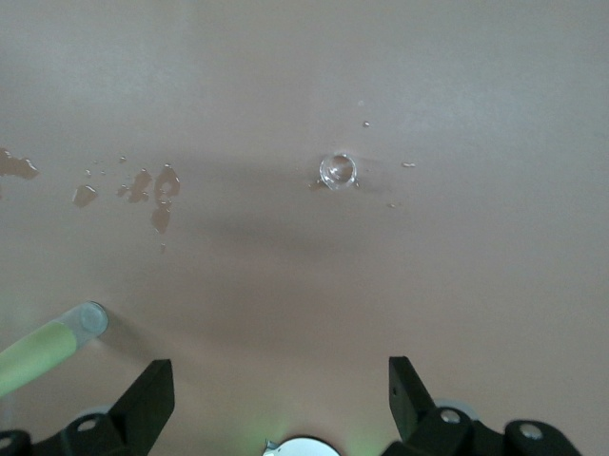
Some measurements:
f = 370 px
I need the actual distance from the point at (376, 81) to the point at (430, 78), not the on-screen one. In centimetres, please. ~7.6 cm
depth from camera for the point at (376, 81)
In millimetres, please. ~533 mm
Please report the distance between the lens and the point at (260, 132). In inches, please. ~23.0 in
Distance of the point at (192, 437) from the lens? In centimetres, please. ~76.6 cm
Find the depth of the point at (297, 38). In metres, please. ~0.538 m
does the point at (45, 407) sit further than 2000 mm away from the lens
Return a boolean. false
